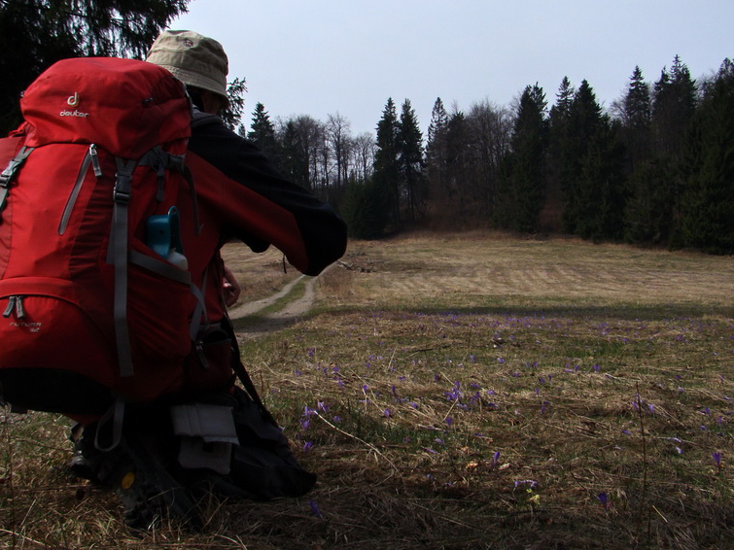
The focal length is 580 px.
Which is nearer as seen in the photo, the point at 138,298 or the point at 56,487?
the point at 138,298

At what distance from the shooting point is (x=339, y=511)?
86.6 inches

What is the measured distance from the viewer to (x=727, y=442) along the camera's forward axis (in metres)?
3.35

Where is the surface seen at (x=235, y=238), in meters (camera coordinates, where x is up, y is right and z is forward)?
(0.15, -0.54, 2.45)

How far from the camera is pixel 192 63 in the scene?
2.30 m

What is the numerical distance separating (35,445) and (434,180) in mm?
75656

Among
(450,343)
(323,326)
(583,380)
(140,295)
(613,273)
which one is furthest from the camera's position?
(613,273)

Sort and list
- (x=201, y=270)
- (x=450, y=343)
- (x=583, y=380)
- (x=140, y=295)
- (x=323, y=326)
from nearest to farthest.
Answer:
1. (x=140, y=295)
2. (x=201, y=270)
3. (x=583, y=380)
4. (x=450, y=343)
5. (x=323, y=326)

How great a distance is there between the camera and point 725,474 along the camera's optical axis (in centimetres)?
281

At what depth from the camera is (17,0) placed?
11.7m

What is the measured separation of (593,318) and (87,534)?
11765 mm

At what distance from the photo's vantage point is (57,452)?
8.95ft

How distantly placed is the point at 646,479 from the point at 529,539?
1.01m

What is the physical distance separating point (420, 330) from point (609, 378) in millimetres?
3855

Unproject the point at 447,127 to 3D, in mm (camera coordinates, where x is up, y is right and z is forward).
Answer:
(19423, 10673, 76617)

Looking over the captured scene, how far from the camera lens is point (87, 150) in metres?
1.72

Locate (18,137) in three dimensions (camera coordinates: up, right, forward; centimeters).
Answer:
(44, -112, 192)

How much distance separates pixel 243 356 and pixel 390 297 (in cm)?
1413

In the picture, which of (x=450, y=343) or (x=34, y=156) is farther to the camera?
(x=450, y=343)

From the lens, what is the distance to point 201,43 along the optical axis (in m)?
2.31

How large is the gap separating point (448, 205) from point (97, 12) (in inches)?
2562

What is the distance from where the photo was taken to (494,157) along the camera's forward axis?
253 feet

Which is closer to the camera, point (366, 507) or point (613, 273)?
point (366, 507)
